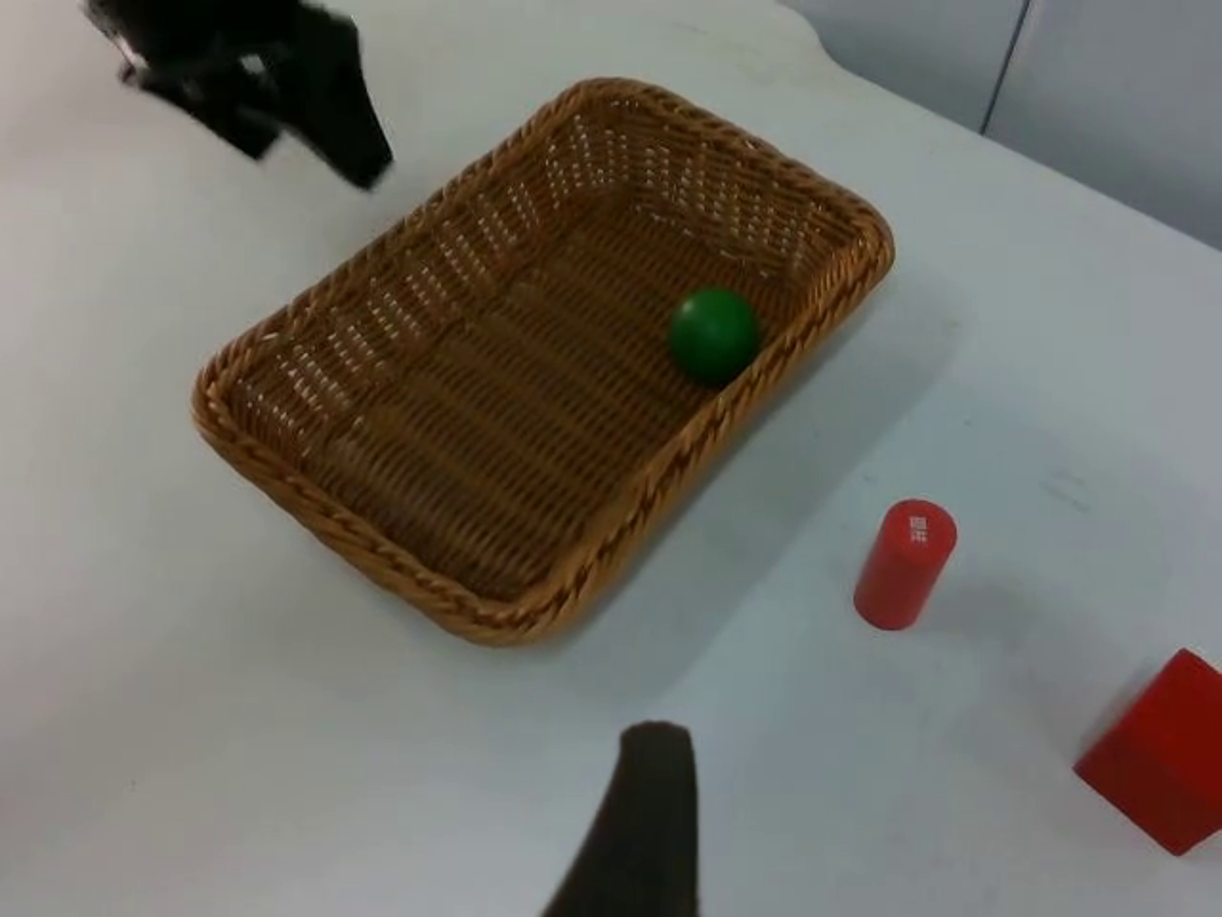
Input: Would it be wrong to call the basket near (468, 409) the smaller one compared with the red cylinder near (919, 533)?
Output: Yes
Input: On a crowded shelf, which would be harder to squeeze into a gap, the basket near (468, 409) or the red cylinder near (919, 533)?
Output: The basket
Input: Of the cube near (1156, 765) or the red cylinder near (919, 533), which would a right-moving sweep hit last?
Output: The cube
Input: When passing the cube near (1156, 765) over to the green ball near (715, 329), does the object travel rightward in the photo?
Output: No
Input: In top-left-origin pixel coordinates, would checking whether the y of the red cylinder near (919, 533) is below the y of the green ball near (715, 329) numerically return true?
Output: No
